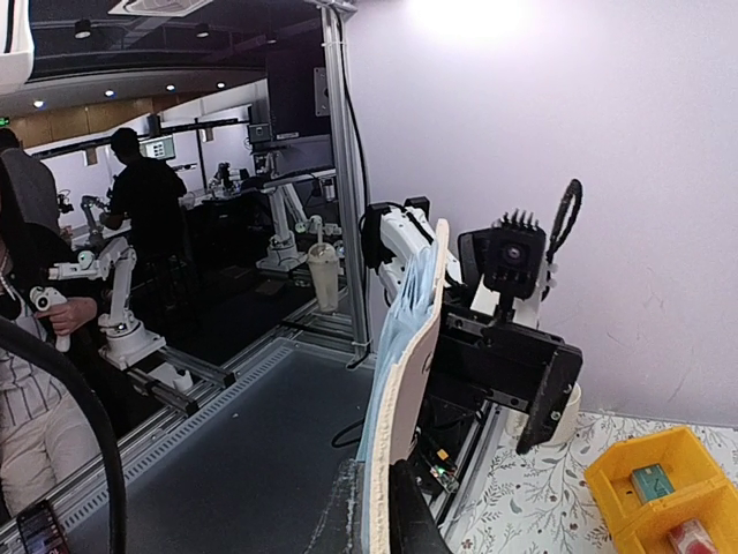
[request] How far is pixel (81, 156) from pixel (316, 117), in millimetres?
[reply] It comes to 2851 millimetres.
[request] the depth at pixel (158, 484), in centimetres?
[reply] 52.4 centimetres from the camera.
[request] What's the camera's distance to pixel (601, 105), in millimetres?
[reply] Maybe 495 millimetres.
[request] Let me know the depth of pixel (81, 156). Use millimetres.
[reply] Roughly 2506 millimetres from the viewpoint.
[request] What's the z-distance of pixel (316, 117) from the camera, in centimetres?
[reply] Around 84.8 centimetres.
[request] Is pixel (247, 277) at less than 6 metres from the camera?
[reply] Yes
